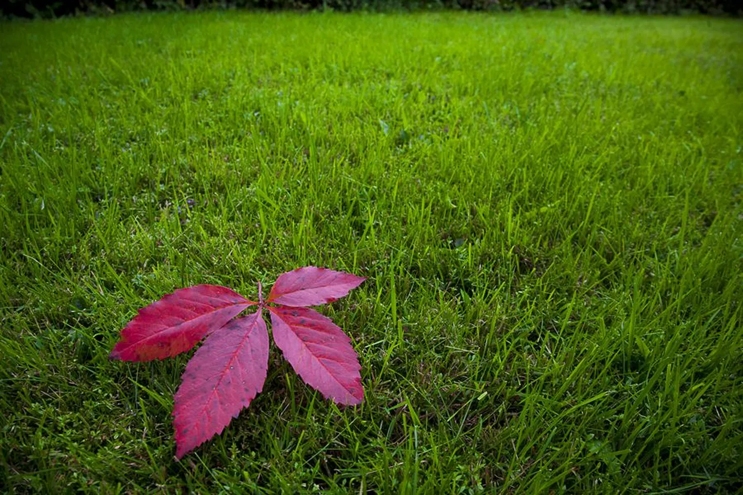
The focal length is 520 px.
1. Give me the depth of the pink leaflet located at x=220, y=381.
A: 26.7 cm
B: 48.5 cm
A
